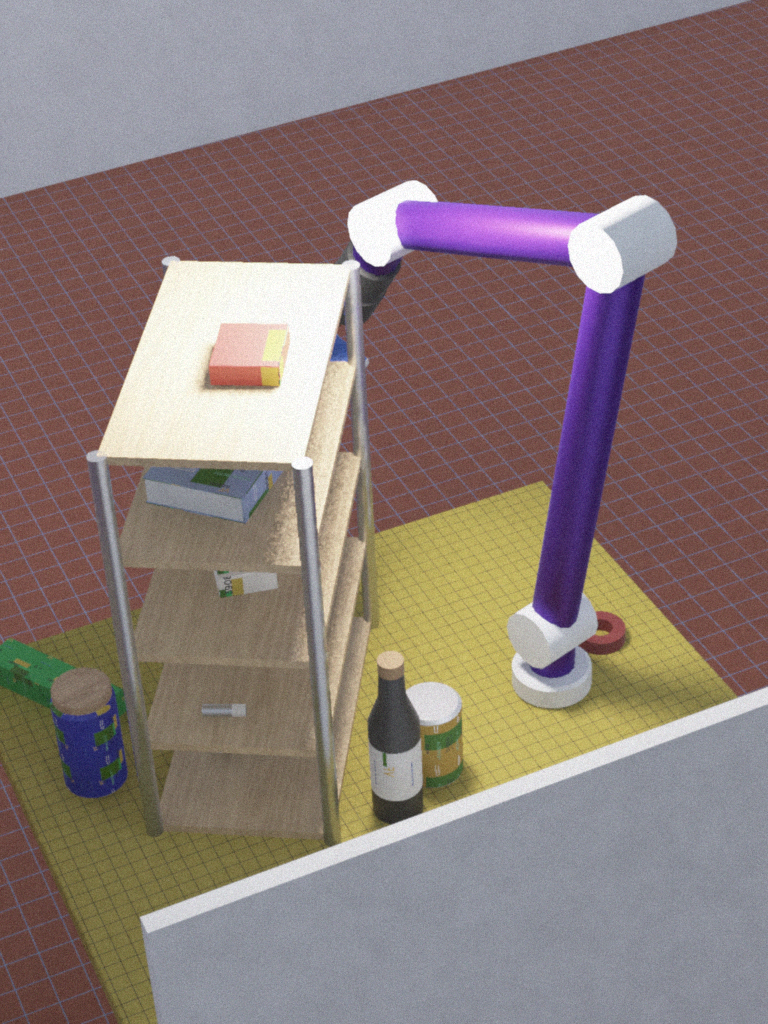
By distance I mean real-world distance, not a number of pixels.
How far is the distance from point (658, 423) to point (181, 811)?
6.703ft

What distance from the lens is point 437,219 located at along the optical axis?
228.7 centimetres

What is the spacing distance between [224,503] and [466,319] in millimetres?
2434

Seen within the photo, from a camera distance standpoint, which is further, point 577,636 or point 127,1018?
point 577,636

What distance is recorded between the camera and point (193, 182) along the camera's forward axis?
5.111 m

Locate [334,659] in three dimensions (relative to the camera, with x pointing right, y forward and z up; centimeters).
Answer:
(-5.8, 240.0, -17.4)

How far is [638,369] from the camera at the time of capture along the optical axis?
4360 millimetres

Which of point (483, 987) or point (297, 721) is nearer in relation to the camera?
point (483, 987)

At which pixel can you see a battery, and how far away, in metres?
(223, 710), 2.320 metres

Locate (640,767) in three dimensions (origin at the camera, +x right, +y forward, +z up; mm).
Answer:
(241, 1913, -240)

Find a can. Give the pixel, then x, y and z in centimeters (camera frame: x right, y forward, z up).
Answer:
[439,732], at (6.4, 236.7, -25.6)

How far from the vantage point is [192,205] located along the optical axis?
5.017 m

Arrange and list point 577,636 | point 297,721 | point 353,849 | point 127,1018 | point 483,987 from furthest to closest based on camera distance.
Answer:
point 577,636, point 297,721, point 127,1018, point 483,987, point 353,849

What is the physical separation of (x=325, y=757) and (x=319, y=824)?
13.6cm

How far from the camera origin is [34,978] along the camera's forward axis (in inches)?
122.21

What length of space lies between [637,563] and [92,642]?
4.782 ft

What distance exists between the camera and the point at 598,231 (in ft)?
6.746

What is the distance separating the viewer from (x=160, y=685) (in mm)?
2376

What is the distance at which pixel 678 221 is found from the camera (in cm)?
485.6
